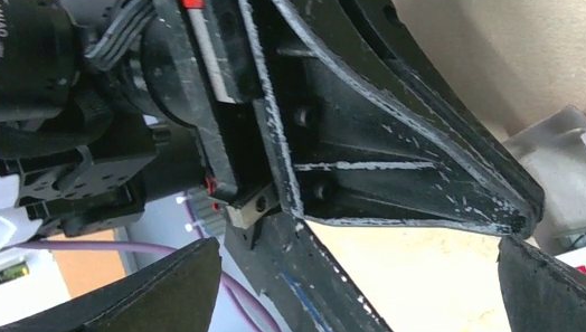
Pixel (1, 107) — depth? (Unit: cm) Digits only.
17.6
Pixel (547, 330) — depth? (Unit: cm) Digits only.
10.1
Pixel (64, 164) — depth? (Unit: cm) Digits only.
23.8
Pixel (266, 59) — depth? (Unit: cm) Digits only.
14.7
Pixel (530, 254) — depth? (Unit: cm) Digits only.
11.6
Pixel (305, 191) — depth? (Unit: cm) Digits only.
17.0
